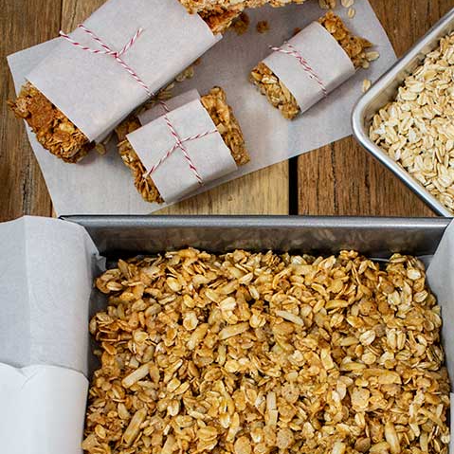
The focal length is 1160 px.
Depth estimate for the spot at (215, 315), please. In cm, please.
~60.3 cm
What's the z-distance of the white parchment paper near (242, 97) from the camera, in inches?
~28.2 in
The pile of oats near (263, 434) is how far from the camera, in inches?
~23.0 in
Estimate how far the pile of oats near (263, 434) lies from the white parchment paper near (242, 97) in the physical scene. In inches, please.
~9.5 in
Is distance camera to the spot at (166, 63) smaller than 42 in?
yes
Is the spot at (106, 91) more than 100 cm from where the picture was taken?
no
